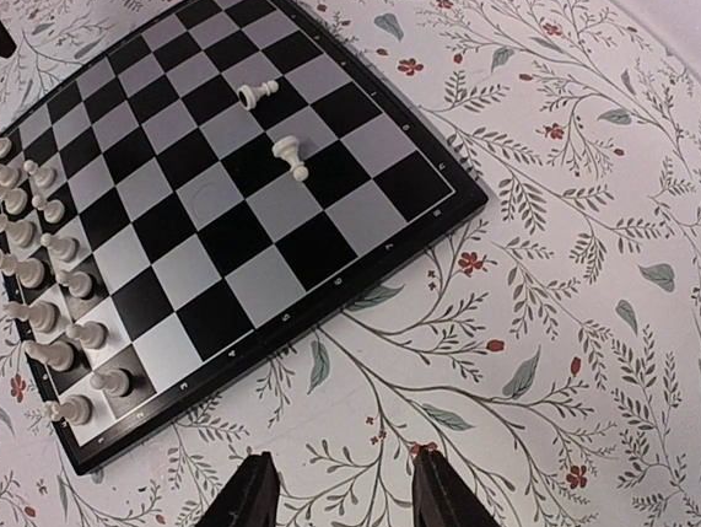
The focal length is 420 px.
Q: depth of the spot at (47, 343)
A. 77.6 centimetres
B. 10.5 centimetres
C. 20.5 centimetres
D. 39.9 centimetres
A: C
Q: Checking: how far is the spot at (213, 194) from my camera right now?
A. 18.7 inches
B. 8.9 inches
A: B
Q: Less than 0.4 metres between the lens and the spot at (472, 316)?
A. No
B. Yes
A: B
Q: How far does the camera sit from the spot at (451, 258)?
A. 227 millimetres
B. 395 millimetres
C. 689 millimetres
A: A
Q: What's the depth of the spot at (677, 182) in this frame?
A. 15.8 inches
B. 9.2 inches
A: B
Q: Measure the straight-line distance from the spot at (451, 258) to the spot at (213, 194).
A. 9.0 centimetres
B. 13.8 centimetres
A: B
